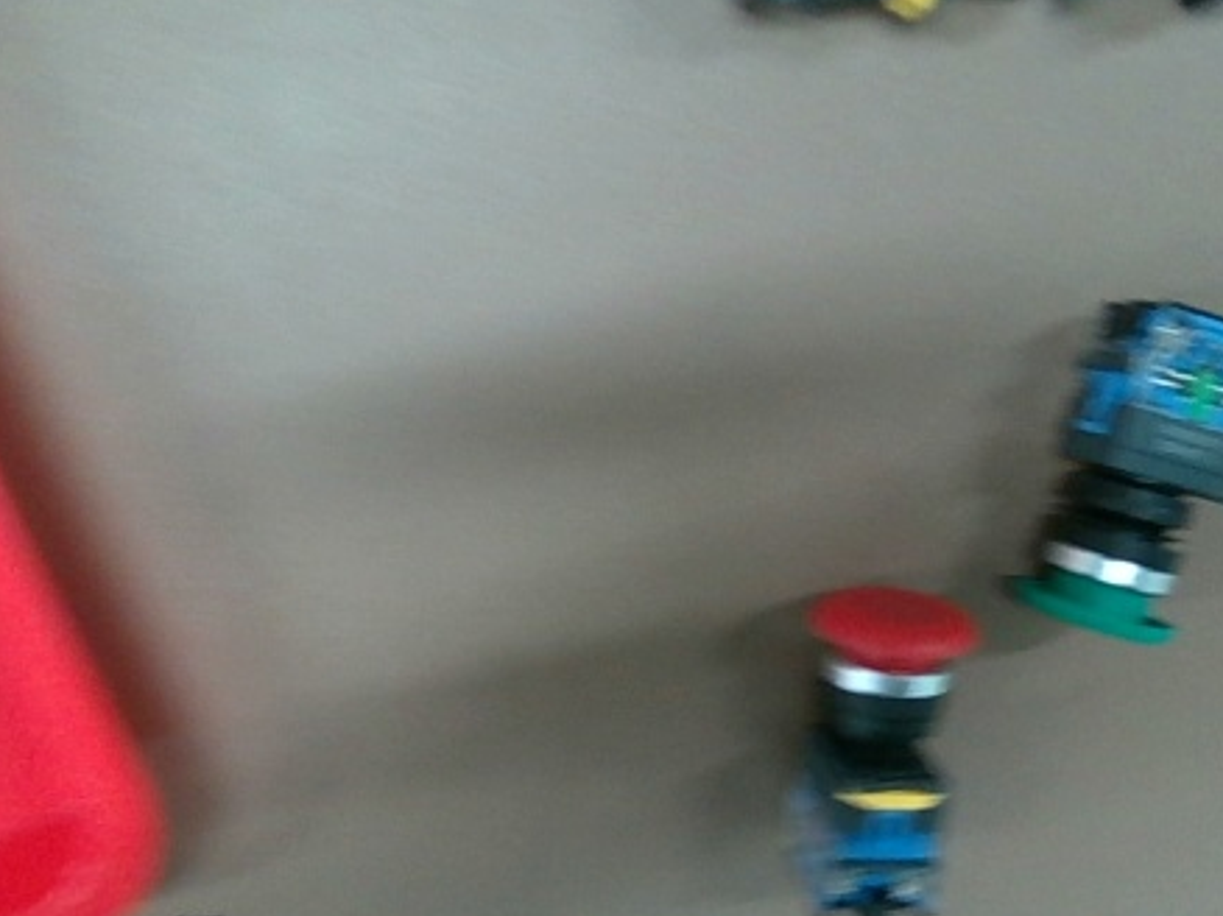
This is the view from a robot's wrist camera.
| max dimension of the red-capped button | 1.6 inches |
